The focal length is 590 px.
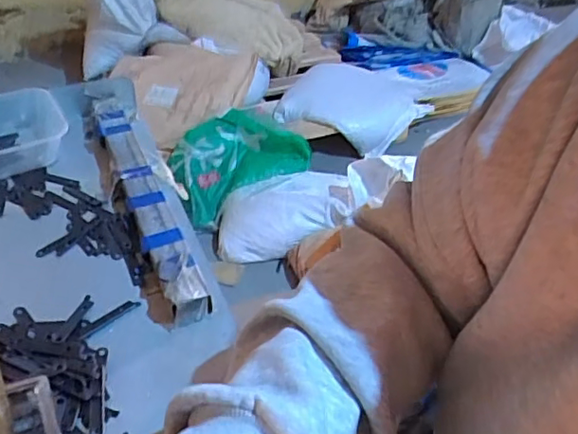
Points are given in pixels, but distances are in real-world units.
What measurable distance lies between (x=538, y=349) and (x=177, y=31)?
2294 mm

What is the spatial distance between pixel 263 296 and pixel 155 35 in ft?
3.928

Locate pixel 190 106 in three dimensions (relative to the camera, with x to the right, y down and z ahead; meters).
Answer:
(-0.341, -0.384, 2.061)

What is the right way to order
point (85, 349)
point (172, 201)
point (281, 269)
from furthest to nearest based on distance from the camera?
point (281, 269) > point (172, 201) > point (85, 349)

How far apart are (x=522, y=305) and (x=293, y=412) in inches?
4.57

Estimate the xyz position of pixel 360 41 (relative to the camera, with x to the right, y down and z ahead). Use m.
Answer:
(0.327, -0.803, 2.706)

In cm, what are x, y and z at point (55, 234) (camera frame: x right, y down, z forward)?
(-19.8, 1.5, 50.3)

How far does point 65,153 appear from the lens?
0.604 meters

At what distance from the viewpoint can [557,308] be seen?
10.17 inches

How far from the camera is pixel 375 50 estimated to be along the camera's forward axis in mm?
2637

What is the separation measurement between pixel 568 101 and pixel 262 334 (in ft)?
0.678

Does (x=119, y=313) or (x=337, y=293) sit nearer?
(x=337, y=293)

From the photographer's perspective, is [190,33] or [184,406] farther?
[190,33]

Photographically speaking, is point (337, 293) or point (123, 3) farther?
point (123, 3)

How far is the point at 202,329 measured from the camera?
43.0 cm

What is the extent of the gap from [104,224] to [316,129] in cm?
157.6

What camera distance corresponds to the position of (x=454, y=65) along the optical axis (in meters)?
2.600

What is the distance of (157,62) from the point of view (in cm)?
222.3

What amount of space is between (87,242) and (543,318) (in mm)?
364

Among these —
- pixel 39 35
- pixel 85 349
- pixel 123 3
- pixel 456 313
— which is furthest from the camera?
pixel 39 35

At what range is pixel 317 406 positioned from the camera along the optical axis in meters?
0.276

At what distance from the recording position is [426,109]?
218.3 cm

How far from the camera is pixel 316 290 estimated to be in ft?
1.140
